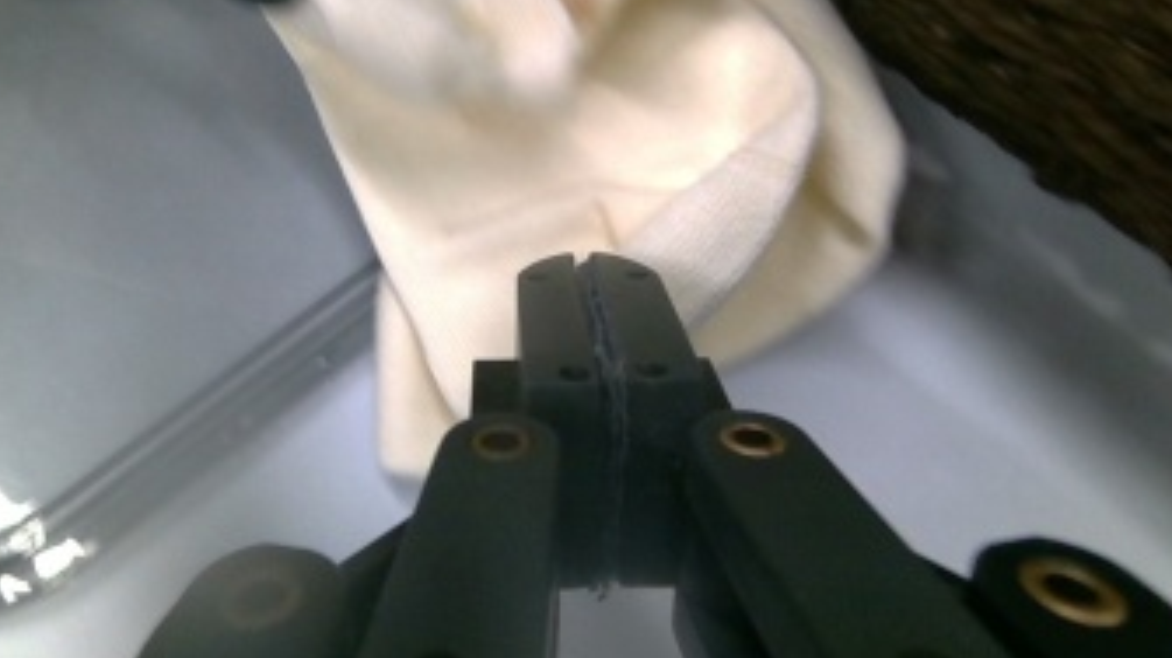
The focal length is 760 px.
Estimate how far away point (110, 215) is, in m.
0.169
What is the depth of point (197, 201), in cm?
16.6
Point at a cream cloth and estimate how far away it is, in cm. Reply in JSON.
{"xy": [575, 106], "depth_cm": 10.9}
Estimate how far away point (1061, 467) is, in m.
0.119
